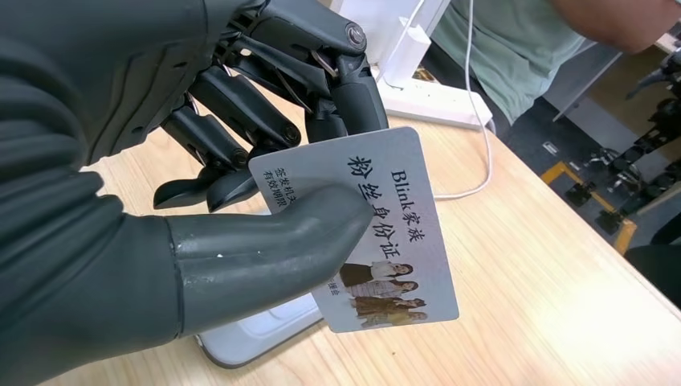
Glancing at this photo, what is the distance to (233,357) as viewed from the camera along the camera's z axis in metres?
0.206

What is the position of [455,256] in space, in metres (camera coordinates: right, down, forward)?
(0.118, 0.061, 0.355)

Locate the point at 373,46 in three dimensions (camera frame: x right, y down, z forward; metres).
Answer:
(0.044, -0.199, 0.461)

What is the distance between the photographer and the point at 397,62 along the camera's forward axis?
1.458ft

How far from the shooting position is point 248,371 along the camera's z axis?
21.1 centimetres

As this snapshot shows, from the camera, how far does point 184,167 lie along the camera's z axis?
0.920ft

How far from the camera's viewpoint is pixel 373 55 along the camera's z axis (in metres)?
0.467

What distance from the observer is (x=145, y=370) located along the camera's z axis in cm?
19.0

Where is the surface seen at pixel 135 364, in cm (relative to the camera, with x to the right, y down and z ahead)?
(-11.3, 9.3, 18.9)

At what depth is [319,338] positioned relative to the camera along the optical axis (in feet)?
0.799

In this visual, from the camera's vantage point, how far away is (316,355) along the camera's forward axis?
23.5 cm

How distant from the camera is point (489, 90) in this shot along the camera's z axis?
2.396 ft
